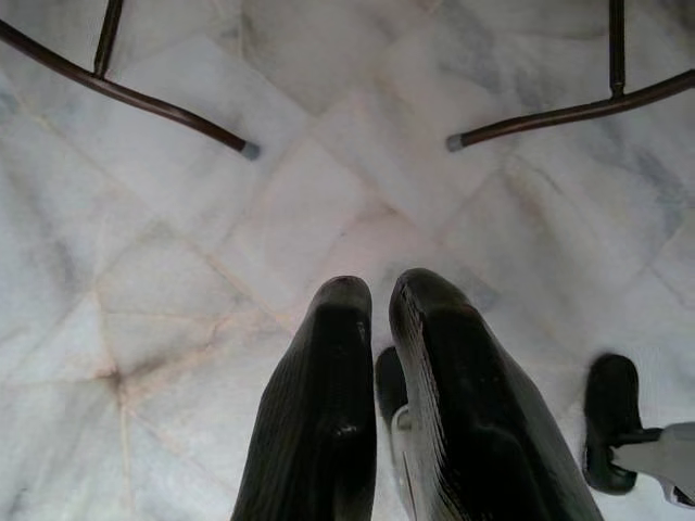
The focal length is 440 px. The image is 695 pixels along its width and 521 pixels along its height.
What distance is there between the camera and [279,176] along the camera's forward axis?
0.726 m

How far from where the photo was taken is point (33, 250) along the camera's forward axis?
69.8 centimetres

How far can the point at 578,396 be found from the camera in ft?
2.199

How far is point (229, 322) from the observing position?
0.683m

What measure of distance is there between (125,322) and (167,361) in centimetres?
9.1

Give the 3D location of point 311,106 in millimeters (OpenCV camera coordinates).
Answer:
(-71, -260, 758)

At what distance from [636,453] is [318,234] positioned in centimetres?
53.1

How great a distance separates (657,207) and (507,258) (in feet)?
0.902

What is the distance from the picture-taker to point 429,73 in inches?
31.11

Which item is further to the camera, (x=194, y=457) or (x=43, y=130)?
(x=43, y=130)

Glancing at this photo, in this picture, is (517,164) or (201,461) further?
(517,164)

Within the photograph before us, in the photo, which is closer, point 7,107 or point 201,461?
point 201,461

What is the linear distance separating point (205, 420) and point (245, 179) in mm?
381

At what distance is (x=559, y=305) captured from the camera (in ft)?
2.280

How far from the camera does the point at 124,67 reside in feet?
2.579

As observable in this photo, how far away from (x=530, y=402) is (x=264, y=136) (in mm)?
734

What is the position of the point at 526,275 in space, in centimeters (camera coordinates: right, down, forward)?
(27.7, 2.7, 70.4)

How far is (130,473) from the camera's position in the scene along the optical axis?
0.643m

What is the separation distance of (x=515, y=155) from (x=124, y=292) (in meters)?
0.675

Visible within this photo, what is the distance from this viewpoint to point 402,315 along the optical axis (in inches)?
3.38

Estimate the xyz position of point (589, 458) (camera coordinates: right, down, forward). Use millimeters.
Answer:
(350, 298, 649)
